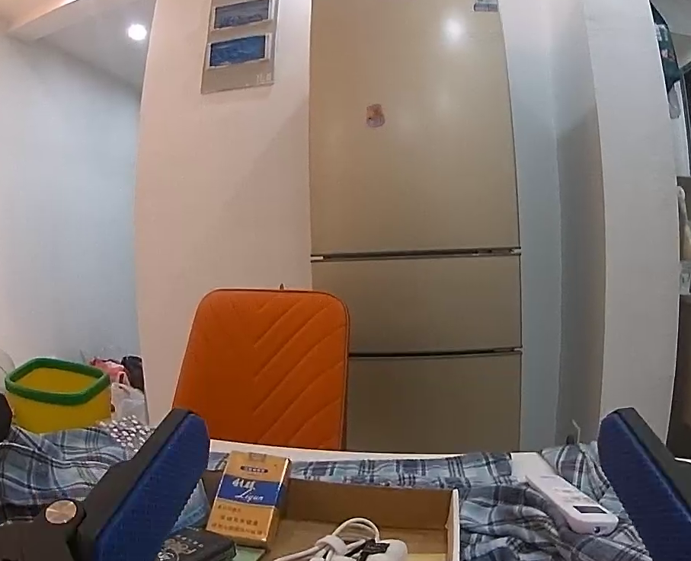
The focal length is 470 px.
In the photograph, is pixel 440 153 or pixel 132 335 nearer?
pixel 440 153

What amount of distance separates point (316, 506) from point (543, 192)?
1.463m

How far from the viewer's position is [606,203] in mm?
1092

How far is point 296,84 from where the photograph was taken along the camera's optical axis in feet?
5.500

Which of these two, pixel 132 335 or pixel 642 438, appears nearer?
pixel 642 438

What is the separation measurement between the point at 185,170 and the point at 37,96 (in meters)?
1.713

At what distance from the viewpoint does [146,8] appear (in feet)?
7.103

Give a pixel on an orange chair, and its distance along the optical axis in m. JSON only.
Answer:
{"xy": [264, 362], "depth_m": 0.768}

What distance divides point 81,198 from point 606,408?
128.32 inches

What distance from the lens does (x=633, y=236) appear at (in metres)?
1.079

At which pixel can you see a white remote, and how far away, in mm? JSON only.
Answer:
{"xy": [570, 502], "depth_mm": 313}

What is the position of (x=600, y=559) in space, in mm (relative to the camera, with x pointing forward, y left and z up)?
(235, -162, -187)

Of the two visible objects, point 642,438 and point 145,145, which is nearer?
point 642,438

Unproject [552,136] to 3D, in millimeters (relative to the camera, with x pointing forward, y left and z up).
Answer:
(1514, -738, 525)

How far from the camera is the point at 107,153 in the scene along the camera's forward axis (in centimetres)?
309.1

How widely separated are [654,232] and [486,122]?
0.558 metres

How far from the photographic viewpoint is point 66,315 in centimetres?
279.3

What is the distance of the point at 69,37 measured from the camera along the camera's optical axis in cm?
236.7

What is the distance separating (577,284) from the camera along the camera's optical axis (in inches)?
53.40

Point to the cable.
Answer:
(322,554)
